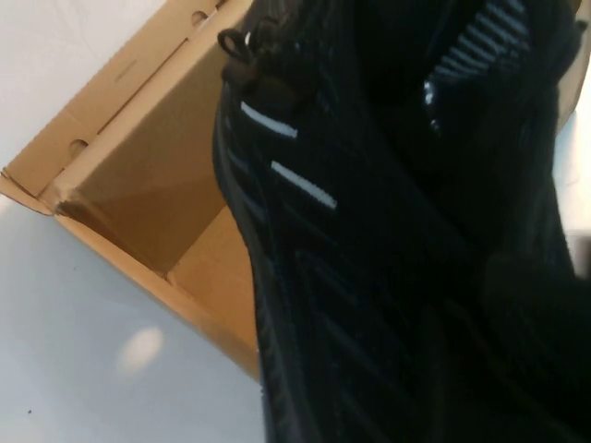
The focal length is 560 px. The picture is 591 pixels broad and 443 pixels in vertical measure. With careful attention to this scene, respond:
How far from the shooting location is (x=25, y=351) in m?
0.506

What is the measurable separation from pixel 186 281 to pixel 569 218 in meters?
0.300

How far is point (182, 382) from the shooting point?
0.443 metres

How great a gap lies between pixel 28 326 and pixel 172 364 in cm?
16.0

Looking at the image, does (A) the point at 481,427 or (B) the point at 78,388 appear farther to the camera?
(B) the point at 78,388

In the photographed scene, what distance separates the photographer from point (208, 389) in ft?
1.423

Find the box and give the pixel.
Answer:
(139, 175)

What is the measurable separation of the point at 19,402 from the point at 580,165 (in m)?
0.492

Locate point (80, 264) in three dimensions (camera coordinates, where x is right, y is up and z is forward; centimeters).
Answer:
(-20.0, -2.9, 53.3)

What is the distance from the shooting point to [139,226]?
0.444 m

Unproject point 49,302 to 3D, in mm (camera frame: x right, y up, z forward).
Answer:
(-225, -63, 523)

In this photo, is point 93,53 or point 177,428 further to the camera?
point 93,53

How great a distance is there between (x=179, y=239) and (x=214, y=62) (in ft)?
0.496

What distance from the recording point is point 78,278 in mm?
526

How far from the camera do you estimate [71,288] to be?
52.3cm

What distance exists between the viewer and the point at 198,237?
0.495 m

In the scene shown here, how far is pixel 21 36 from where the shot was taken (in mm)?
533
